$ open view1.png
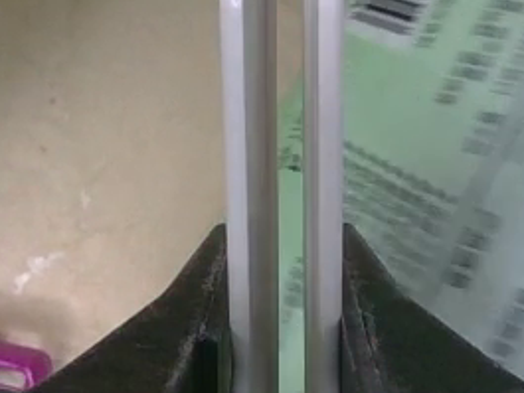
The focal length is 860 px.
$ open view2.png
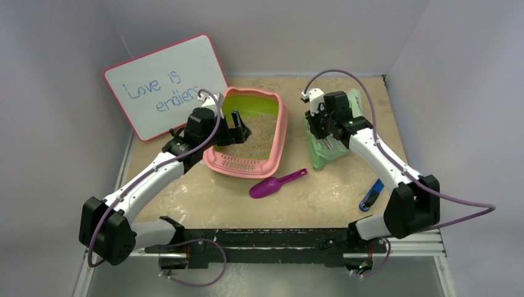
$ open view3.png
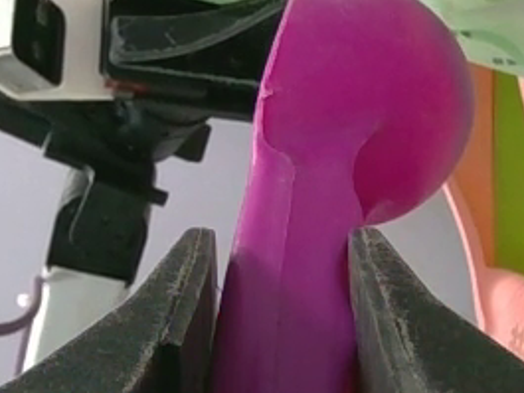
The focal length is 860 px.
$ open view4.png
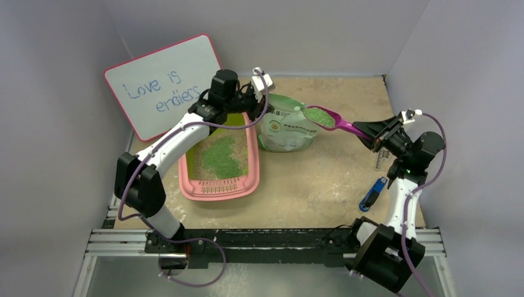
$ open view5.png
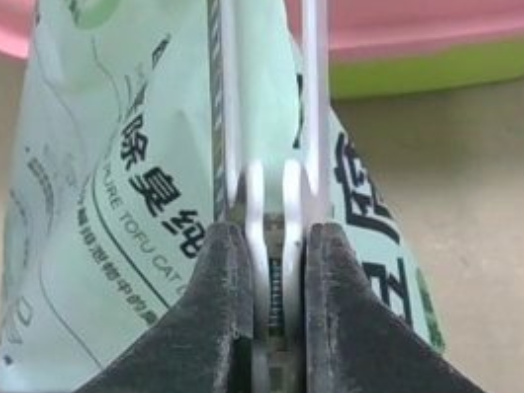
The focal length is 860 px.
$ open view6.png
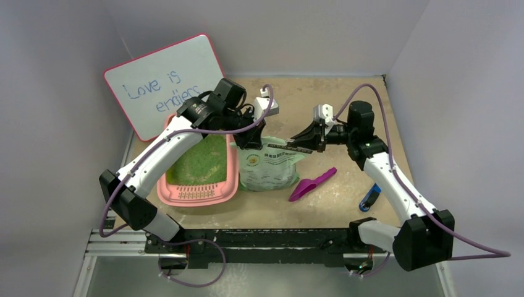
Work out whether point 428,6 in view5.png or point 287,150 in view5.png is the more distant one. point 428,6 in view5.png
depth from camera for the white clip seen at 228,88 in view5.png about 15.9 centimetres
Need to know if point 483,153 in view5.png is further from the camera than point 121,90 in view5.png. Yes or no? yes
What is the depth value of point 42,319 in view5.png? about 24.1 centimetres
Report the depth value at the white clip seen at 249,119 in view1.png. about 9.6 centimetres
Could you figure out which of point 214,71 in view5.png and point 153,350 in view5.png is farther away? point 214,71 in view5.png
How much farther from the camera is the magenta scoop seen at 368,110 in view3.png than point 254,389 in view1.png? 7.4 centimetres
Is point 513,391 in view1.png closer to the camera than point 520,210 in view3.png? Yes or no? yes
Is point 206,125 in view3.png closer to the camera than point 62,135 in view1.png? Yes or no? no
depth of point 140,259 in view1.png about 29.8 centimetres
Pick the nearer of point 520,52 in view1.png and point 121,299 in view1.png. point 520,52 in view1.png
